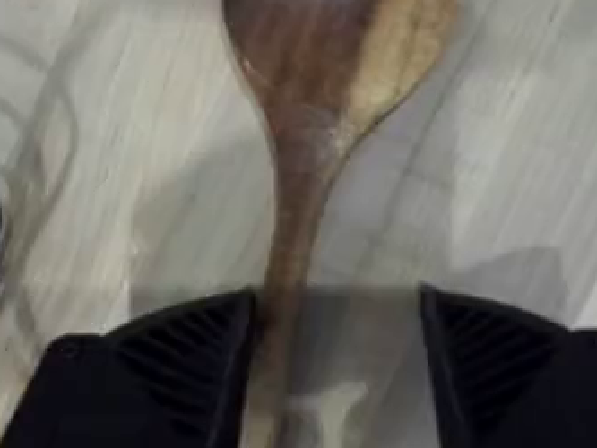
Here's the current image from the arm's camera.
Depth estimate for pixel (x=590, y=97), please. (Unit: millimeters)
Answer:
Approximately 205 millimeters.
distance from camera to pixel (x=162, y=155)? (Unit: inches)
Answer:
Around 8.2 inches.
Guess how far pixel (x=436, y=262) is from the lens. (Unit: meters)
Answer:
I'd estimate 0.207 meters.
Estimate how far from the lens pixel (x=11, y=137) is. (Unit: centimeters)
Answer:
It's about 21.1 centimeters away.
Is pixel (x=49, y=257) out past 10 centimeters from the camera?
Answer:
Yep
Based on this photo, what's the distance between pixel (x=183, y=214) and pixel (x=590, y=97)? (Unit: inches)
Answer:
I'd say 5.3 inches.
